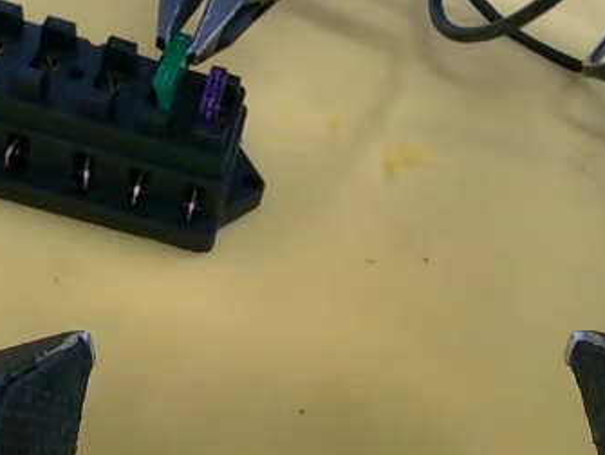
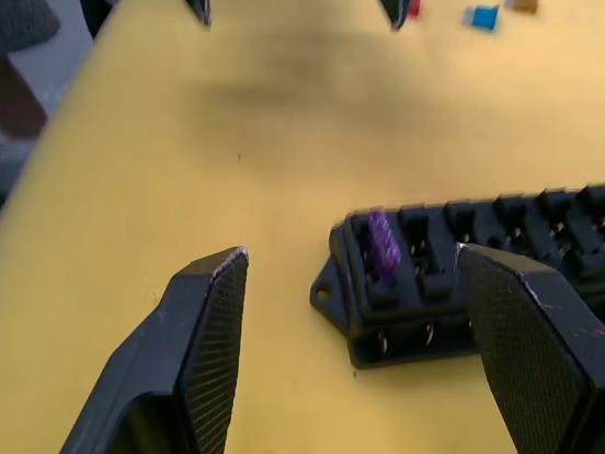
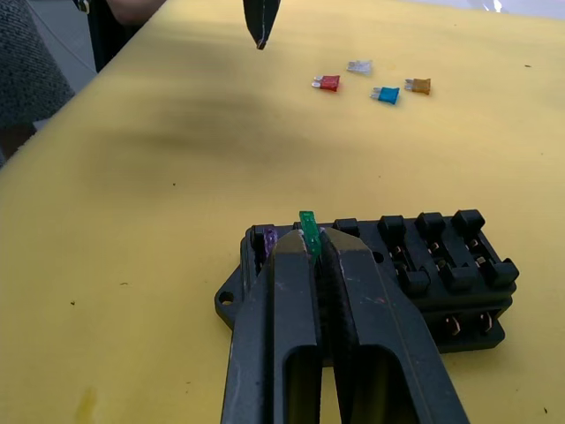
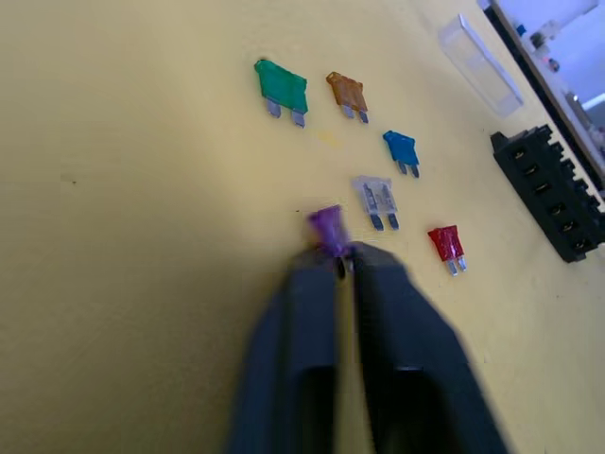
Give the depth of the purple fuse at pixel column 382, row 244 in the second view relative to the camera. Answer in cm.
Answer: Estimated at 13.6 cm.
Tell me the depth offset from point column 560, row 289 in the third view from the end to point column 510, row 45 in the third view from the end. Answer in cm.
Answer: 16.4 cm farther.
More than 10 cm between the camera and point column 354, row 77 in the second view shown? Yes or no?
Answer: yes
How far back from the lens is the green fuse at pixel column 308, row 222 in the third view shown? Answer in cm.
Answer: 11.2 cm from the camera.
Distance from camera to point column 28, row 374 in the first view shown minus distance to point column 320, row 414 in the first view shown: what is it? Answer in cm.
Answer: About -9.8 cm.
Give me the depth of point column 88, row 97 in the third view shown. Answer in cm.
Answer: The depth is 23.2 cm.
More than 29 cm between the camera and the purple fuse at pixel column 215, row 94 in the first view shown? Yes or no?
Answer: no
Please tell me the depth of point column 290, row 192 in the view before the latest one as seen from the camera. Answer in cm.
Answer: Somewhere near 18.1 cm.
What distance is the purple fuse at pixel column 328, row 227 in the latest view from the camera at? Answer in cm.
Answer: That's 10.6 cm.
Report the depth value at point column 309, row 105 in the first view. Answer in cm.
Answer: Estimated at 26.0 cm.
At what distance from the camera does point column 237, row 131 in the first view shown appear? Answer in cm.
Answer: I'd say 19.8 cm.
